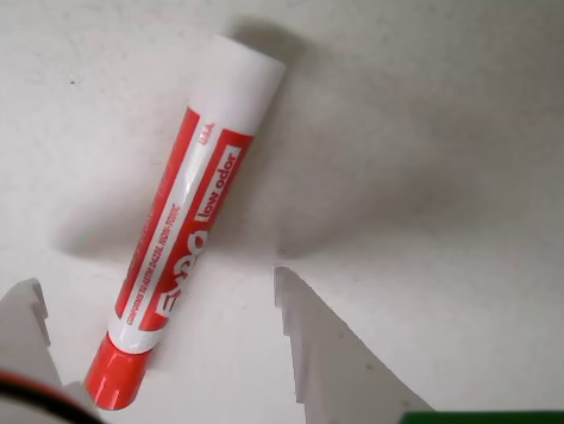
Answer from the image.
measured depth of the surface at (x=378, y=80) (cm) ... 13
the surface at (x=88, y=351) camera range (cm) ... 15
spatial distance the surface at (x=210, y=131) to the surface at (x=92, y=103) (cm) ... 4
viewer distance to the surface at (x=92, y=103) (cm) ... 12
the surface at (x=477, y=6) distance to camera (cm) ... 12
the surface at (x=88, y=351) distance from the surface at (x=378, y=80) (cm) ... 14
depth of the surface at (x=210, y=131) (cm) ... 11
